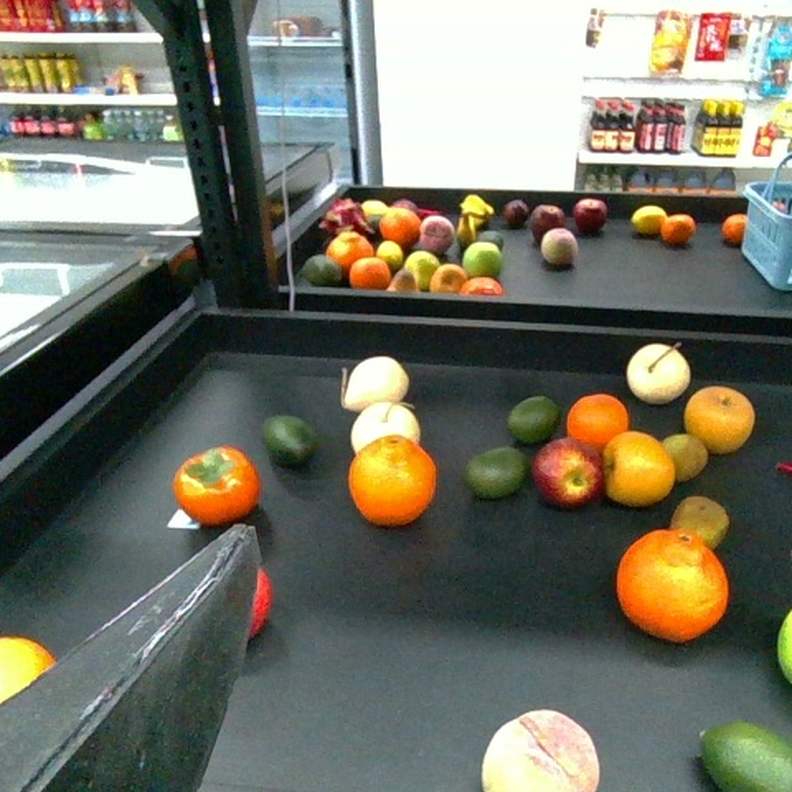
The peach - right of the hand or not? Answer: yes
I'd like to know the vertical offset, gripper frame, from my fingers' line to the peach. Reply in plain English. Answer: 377 millimetres down in the wrist view.
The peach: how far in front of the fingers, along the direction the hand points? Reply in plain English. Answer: About 199 millimetres.
